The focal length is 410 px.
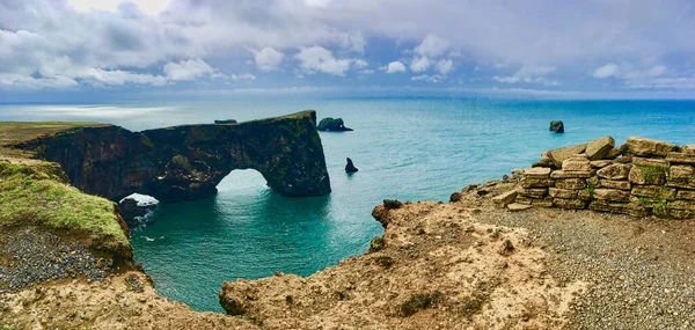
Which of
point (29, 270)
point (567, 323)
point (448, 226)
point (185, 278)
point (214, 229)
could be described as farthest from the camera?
point (214, 229)

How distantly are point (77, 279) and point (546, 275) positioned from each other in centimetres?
2164

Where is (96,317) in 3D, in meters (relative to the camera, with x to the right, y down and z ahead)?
(-10.06, 6.14, 16.48)

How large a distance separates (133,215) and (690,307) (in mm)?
75643

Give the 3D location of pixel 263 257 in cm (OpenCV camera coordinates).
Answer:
(-1053, 1162, 5150)

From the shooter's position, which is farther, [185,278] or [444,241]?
[185,278]

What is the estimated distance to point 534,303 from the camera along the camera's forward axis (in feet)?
56.3

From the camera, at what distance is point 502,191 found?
3002cm

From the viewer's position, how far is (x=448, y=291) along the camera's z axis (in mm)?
18703

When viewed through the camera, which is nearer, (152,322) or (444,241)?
(152,322)

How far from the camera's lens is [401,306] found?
18.3 meters

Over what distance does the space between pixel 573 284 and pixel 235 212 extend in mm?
63639

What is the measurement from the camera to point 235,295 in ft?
63.3

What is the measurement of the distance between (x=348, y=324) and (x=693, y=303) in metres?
13.4

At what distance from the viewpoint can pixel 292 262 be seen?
1966 inches

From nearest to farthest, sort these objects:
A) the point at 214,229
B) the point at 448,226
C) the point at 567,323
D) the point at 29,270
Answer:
the point at 567,323 → the point at 29,270 → the point at 448,226 → the point at 214,229

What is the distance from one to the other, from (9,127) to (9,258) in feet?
175

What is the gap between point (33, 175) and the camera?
93.1 feet

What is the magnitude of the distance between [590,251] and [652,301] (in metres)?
3.98

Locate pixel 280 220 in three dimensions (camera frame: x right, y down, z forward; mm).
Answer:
(-11087, 9256, 68375)

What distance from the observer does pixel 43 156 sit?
56.6 m

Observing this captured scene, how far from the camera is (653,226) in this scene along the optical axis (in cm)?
2195

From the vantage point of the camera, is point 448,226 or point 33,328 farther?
point 448,226
